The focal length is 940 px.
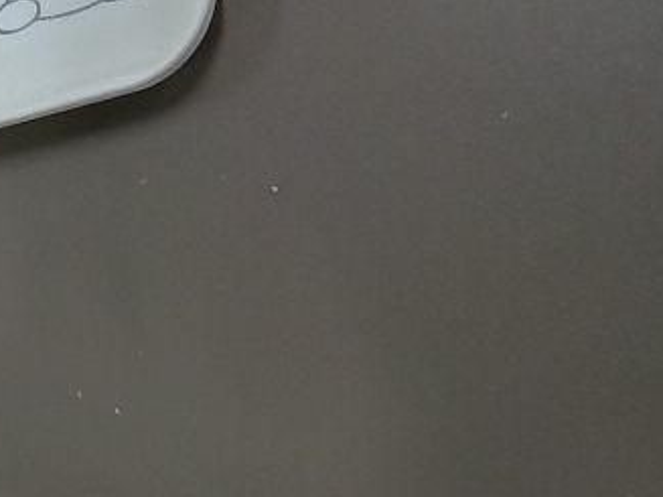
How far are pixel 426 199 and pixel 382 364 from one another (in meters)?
0.05

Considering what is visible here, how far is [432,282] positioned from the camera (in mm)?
282

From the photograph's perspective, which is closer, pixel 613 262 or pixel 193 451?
pixel 613 262

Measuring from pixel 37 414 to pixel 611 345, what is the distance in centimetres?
18.7

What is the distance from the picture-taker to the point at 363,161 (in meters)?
0.29

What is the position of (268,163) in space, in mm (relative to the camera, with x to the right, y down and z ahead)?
(-20, -27, 298)

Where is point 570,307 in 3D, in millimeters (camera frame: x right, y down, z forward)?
(68, 16, 271)

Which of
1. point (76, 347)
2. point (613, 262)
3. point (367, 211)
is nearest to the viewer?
point (613, 262)

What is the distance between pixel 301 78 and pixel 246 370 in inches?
3.71

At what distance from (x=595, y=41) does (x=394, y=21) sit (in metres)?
0.06

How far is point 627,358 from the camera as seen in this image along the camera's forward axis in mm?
266

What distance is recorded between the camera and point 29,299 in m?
0.32

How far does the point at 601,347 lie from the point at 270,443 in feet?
0.34

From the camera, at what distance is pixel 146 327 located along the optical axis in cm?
30.8

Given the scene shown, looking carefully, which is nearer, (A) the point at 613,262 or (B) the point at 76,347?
(A) the point at 613,262

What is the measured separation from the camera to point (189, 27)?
30.0 centimetres

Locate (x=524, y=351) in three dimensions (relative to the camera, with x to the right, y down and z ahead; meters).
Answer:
(0.055, 0.029, 0.274)

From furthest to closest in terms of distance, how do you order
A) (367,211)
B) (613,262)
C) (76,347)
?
1. (76,347)
2. (367,211)
3. (613,262)

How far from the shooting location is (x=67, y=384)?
0.32 metres

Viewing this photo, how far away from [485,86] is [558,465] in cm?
11.1

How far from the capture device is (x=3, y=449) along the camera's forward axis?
1.055 ft

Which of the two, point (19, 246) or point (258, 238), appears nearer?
point (258, 238)

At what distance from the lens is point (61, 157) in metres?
0.32
